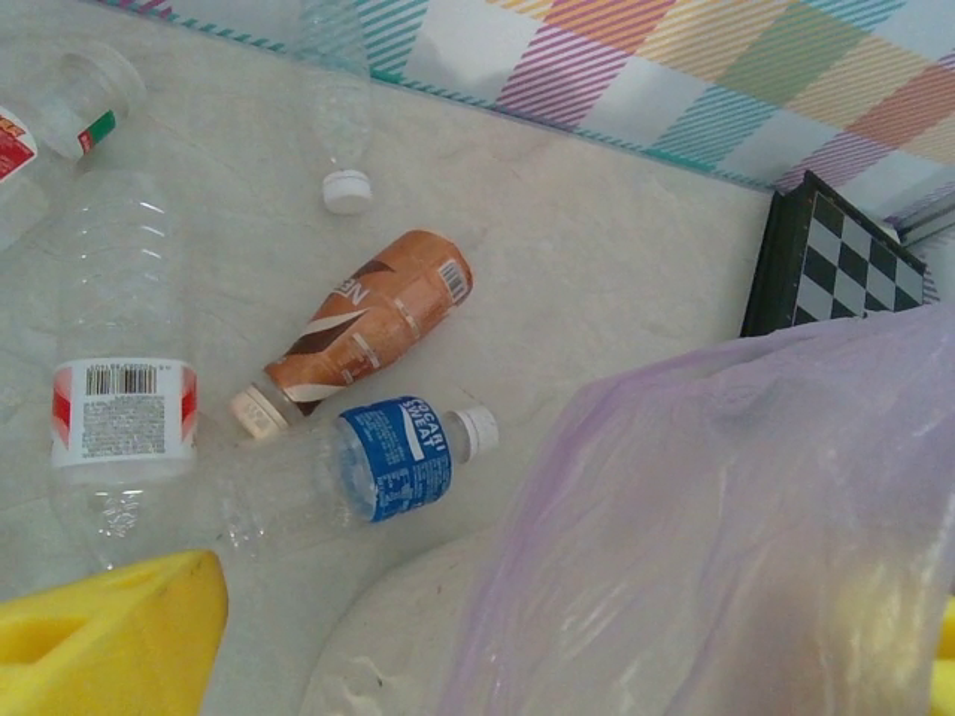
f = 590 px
Q1. In an upside-down mirrored copy of this picture, flipped only top to bottom, which half holds the checkerboard located at [830, 264]: right or left?
A1. right

Q2. Suppose the arm on whichever side of the frame is closer handles the checkerboard located at [830, 264]. Is that the right-side arm?
A2. yes

